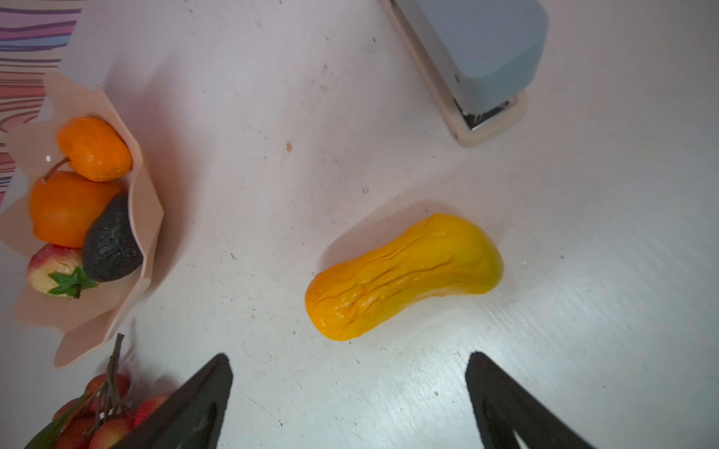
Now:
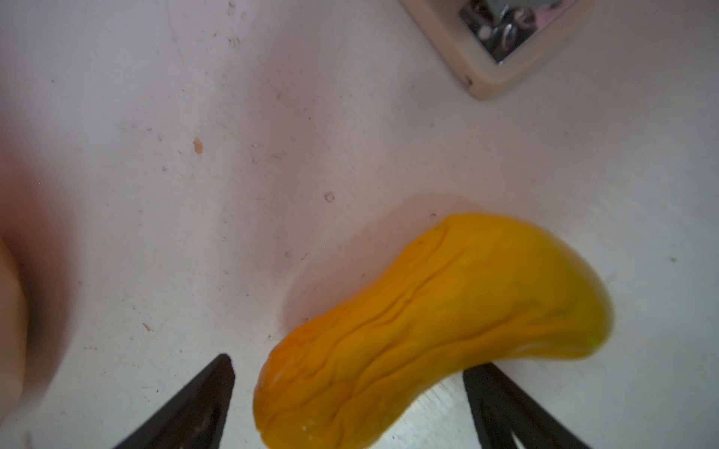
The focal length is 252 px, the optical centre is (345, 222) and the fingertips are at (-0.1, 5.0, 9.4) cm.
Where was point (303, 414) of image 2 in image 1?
[336, 301]
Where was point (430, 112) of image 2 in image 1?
[433, 149]
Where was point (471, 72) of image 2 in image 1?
[456, 131]
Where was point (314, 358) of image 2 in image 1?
[346, 274]
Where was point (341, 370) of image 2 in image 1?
[361, 280]
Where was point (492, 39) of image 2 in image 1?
[468, 116]
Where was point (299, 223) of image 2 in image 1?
[344, 203]
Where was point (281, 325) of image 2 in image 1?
[321, 266]
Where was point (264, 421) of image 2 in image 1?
[313, 304]
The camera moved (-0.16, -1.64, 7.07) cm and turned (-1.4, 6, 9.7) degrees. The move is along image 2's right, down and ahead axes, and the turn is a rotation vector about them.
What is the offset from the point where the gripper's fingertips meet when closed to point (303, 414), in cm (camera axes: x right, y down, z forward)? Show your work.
Same point in image 1: (336, 301)
Lens distortion: small
Corrected for the turn = (336, 301) rotated by (1.4, -6, -9.7) degrees = (323, 297)
Disparity in y = 297 − 414 = -117 px
Pixels from centre = 297 − 222 = 75 px
Depth = (focal length × move down − pixels from centre × move ahead) / disparity = (252 × (-1.64) − 75 × 7.07) / (-117) = (-413.28 − 530.25) / (-117) = -943.53 / (-117) = 8.1 cm
Right of the camera ≈ -1.3 cm
Down from the camera ≈ 5.8 cm
From the fingertips = (right, down, depth) − fingertips = (-1.3, 5.8, 8.1) − (-0.1, 5.0, 9.4) = (-1.2, 0.8, -1.3) cm
Between the fingers? yes
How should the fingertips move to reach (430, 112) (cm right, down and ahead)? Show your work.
Same point in image 1: (433, 149)
Lens distortion: small
Corrected for the turn = (433, 149) rotated by (1.4, -6, -9.7) degrees = (391, 133)
Disparity in x = 391 − 430 = -39 px
Pixels from centre = 391 − 345 = 46 px
Depth = (focal length × move right − pixels from centre × move ahead) / disparity = (252 × (-0.16) − 46 × 7.07) / (-39) = (-40.32 − 325.22) / (-39) = -365.54 / (-39) = 9.4 cm
Right of the camera ≈ 3.2 cm
Down from the camera ≈ -3.9 cm
From the fingertips = (right, down, depth) − fingertips = (3.2, -3.9, 9.4) − (-0.1, 5.0, 9.4) = (3.3, -8.9, 0.0) cm
Between the fingers? no
